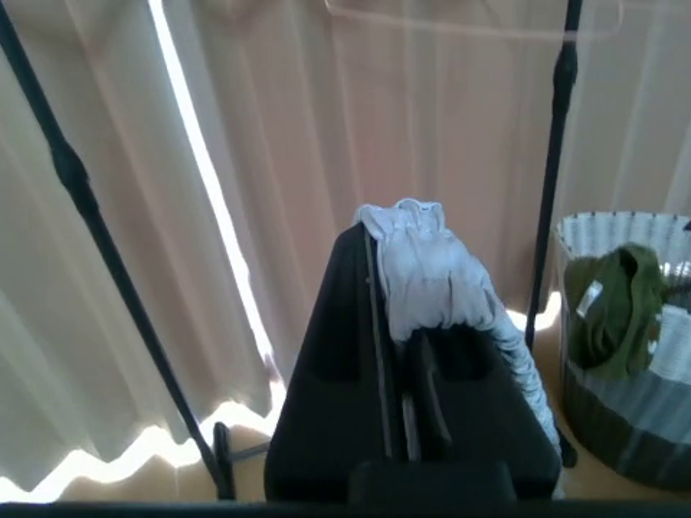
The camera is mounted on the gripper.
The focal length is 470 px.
Operator: Distance of the surface at column 300, row 300 from the lens? Give it in mm. Return JSON.
Robot: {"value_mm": 1086}
Operator: Figure out whether the surface at column 66, row 56 or the surface at column 53, row 148 is nearer the camera. Return JSON.
Robot: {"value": "surface at column 53, row 148"}
Operator: What is the depth value of the surface at column 435, row 164? Give it in mm. Return JSON.
Robot: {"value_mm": 983}
Operator: Which has the larger distance to the camera, the surface at column 190, row 215 or the surface at column 271, row 405? Return JSON.
Robot: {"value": "surface at column 271, row 405"}
Operator: What's the distance to the surface at column 681, row 403 from the camera position? Give it in mm. Return JSON.
Robot: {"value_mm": 807}
Operator: Taking depth into account, what's the distance between the surface at column 681, row 403 and the surface at column 271, row 405? Give it in mm. Return JSON.
Robot: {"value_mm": 882}
Operator: How far do you reckon the surface at column 66, row 56 is from the surface at column 53, row 148? Give it in mm. Return JSON.
Robot: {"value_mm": 230}
